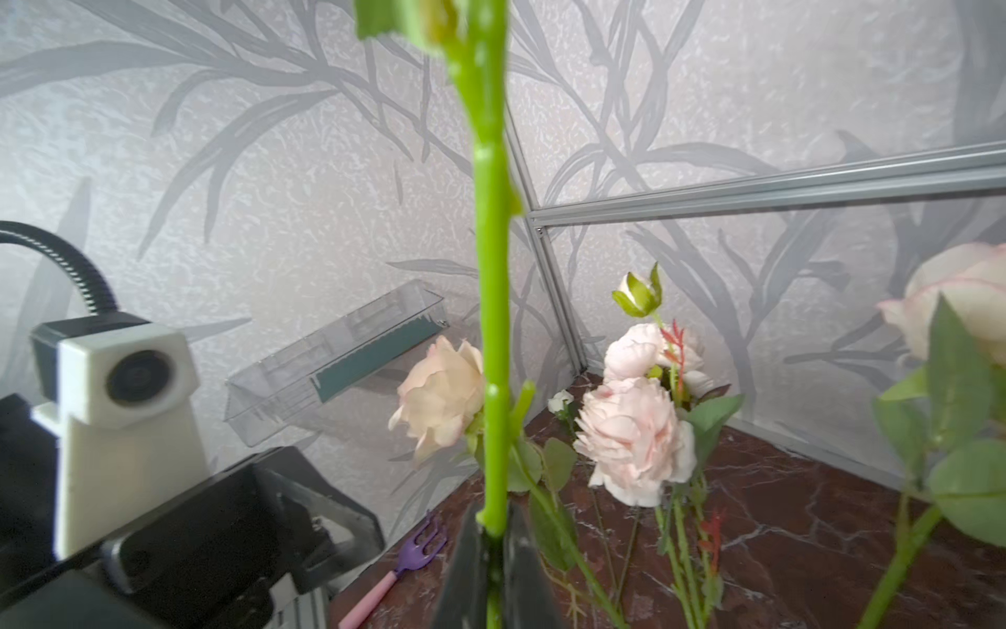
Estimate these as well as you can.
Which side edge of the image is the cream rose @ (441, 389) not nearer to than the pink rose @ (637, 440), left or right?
right
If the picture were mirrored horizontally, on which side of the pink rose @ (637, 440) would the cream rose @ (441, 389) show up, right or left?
right
